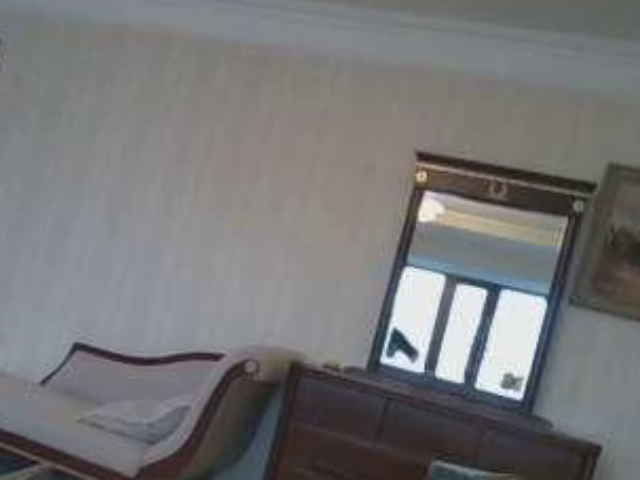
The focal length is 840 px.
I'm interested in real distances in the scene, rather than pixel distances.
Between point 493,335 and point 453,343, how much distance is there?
0.562 feet

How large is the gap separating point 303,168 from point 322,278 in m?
0.536

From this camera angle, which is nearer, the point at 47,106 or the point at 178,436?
the point at 178,436

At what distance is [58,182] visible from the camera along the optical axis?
425.3 centimetres

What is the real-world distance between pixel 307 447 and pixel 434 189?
4.263 ft

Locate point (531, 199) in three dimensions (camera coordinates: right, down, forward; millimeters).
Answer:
(895, -167, 3772)

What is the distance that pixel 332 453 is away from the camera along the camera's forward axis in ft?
10.888

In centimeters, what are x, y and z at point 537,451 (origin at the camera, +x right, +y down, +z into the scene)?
(79.7, 78.7, 318.8)

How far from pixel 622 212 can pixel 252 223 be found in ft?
5.301

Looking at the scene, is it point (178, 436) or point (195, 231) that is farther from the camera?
point (195, 231)

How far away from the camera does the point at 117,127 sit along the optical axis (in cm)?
423.9

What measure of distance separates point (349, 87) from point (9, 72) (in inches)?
73.32

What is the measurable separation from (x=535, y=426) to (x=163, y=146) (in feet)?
7.162

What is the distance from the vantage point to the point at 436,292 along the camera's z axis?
3791 mm

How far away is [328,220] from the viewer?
3.966 meters

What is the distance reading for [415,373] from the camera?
3746 millimetres

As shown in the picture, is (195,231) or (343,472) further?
(195,231)

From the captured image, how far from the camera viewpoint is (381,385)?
10.911ft

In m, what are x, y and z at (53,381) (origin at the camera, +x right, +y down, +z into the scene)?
(-1.331, 0.708, 4.007)

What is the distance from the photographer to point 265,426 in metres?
3.799

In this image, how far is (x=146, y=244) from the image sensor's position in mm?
4114
